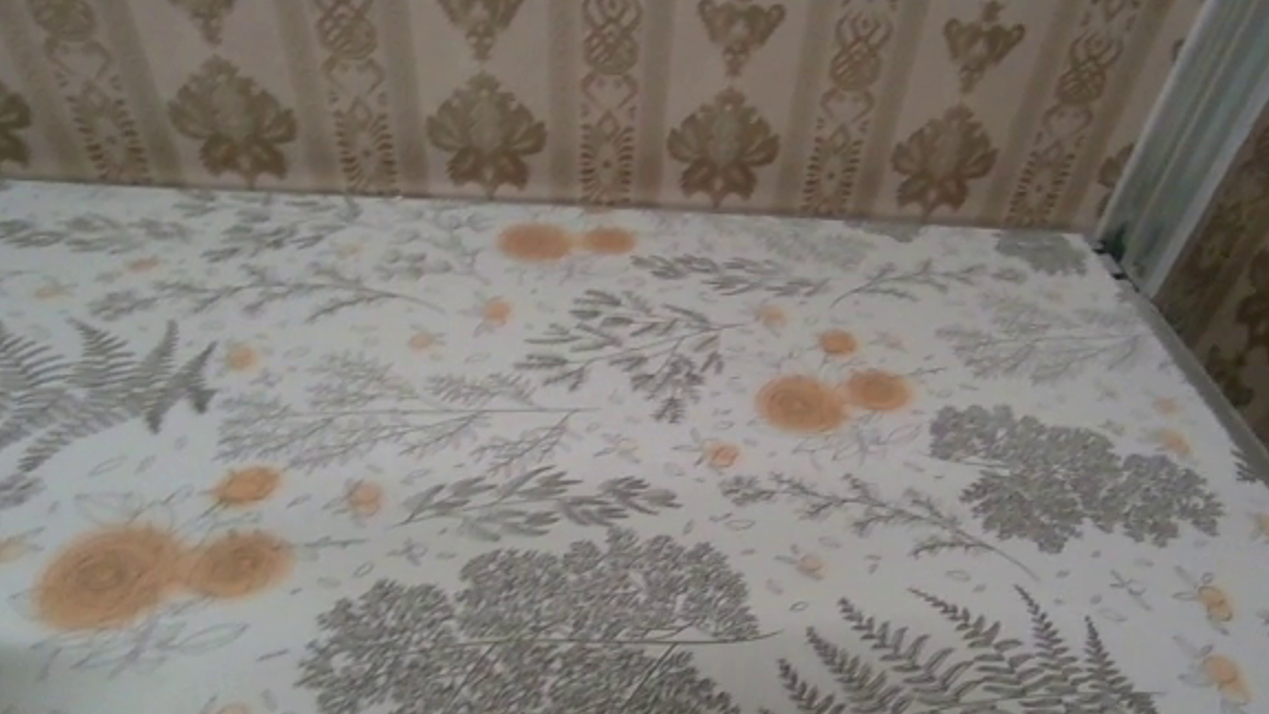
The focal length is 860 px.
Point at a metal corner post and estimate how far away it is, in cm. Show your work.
Pixel: (1223, 73)
Opposite edges: (1168, 78), (1253, 126)
Apparent size = √((1253 − 1168)² + (126 − 78)²) = 98 px
Real size ≈ 5.6 cm
Depth = focal length × real size / apparent size = 860 × 5.6 / 98 = 49.1 cm
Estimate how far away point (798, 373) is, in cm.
41.6
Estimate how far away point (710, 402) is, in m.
0.395
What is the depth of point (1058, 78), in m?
0.511
